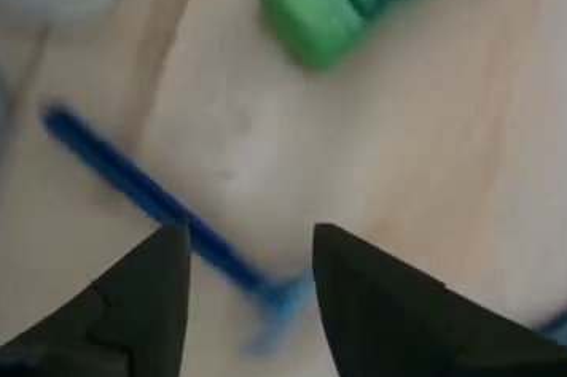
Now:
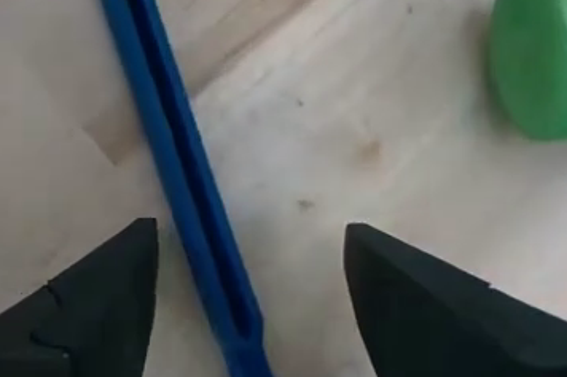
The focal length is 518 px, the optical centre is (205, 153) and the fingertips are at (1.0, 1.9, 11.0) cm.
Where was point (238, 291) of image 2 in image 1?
[211, 239]
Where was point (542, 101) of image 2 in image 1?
[308, 50]
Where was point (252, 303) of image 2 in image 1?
[220, 240]
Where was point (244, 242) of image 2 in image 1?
[201, 209]
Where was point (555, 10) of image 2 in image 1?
[283, 5]
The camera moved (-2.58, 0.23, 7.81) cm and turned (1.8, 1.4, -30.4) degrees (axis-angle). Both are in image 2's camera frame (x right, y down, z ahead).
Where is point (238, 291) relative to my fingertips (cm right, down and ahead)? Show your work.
Same point in image 1: (211, 239)
Lens distortion: small
Corrected for the turn = (211, 239) rotated by (-1.8, -1.4, 30.4) degrees = (150, 243)
Parallax in x = 150 - 238 = -88 px
Pixels from centre = 150 - 205 = -55 px
Depth = (focal length * move right - pixels from centre * move ahead) / parallax = (518 * (-2.58) - (-55) * 7.81) / (-88) = (-1336.44 - (-429.55)) / (-88) = -906.89 / (-88) = 10.3 cm
Right of the camera = (x - centre x) * depth / focal length = (238 - 205) * 10.3 / 518 = 0.7 cm
Down from the camera = (y - centre y) * depth / focal length = (291 - 153) * 10.3 / 518 = 2.7 cm
From the fingertips = (right, down, depth) - fingertips = (0.7, 2.7, 10.3) - (1.0, 1.9, 11.0) = (-0.3, 0.8, -0.7) cm
Between the fingers? yes
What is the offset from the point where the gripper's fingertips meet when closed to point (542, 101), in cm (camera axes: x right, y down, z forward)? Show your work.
Same point in image 1: (308, 50)
Lens distortion: small
Corrected for the turn = (308, 50) rotated by (-1.8, -1.4, 30.4) degrees = (328, 129)
Parallax in x = 328 - 542 = -214 px
Pixels from centre = 328 - 205 = 123 px
Depth = (focal length * move right - pixels from centre * move ahead) / parallax = (518 * (-2.58) - 123 * 7.81) / (-214) = (-1336.44 - 960.63) / (-214) = -2297.07 / (-214) = 10.7 cm
Right of the camera = (x - centre x) * depth / focal length = (542 - 205) * 10.7 / 518 = 7.0 cm
Down from the camera = (y - centre y) * depth / focal length = (101 - 153) * 10.7 / 518 = -1.1 cm
From the fingertips = (right, down, depth) - fingertips = (7.0, -1.1, 10.7) - (1.0, 1.9, 11.0) = (6.0, -3.0, -0.3) cm
Between the fingers? no
